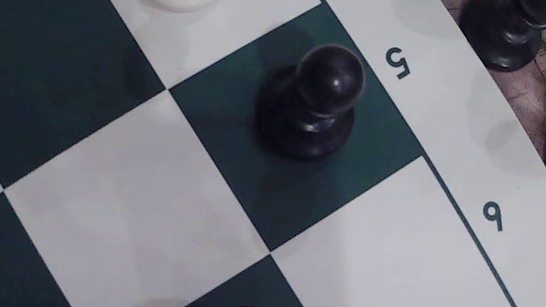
i need the depth for the spot at <385, 272>
Give it in centimetres.

15.2 cm

How far apart are the spot at <242, 197> and the spot at <91, 138> in real space, point to point? Give it in centimetres.

3.1 cm

How far away from the viewer does the spot at <301, 271> sit? Give it in centimetres.

15.0 cm

How far is the spot at <46, 42> from the spot at <385, 272>? Give it in centimetres.

8.0 cm

Can you tell how far the spot at <242, 197> is from the camera? Give it in centimetres.

15.1 cm

How far from the spot at <301, 271> is the spot at <101, 6>? Give it in centimetres.

6.6 cm

Is the gap between the camera and the spot at <101, 6> smaller than 9 cm?

No

distance camera the spot at <91, 138>
Give it in centimetres.

15.0 cm

